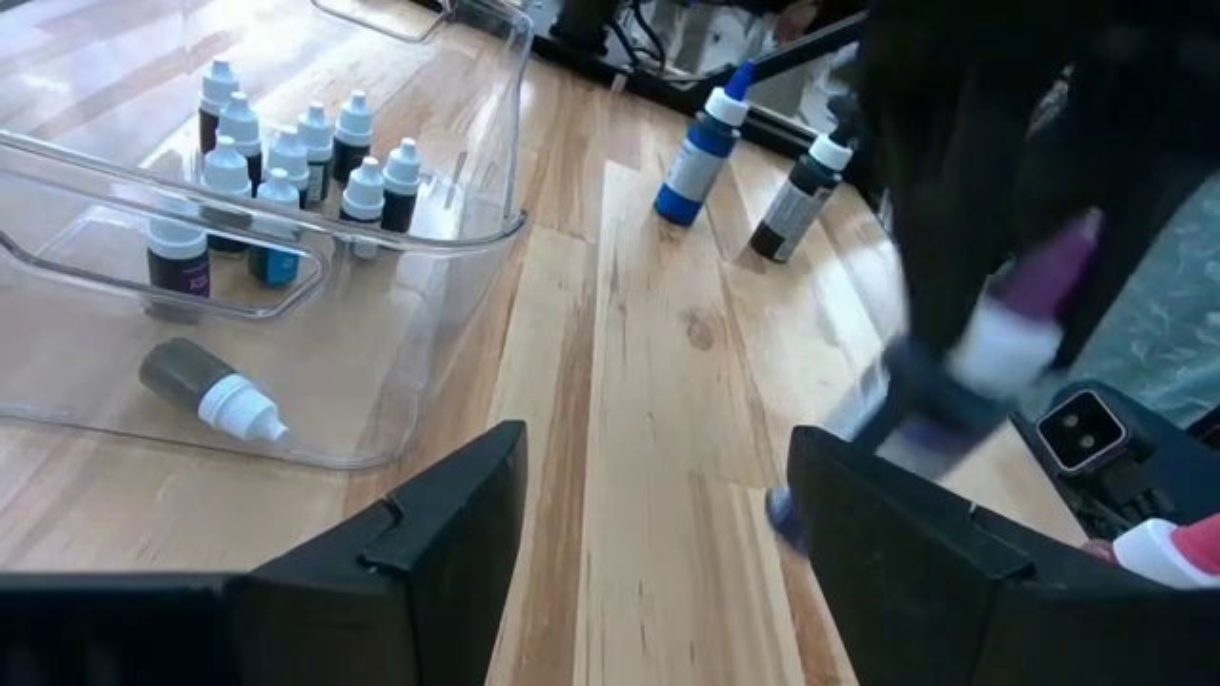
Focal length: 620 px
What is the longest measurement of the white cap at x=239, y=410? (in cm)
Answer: approx. 2.6 centimetres
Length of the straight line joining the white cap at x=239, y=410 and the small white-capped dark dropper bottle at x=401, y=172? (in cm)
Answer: approx. 14.7 centimetres
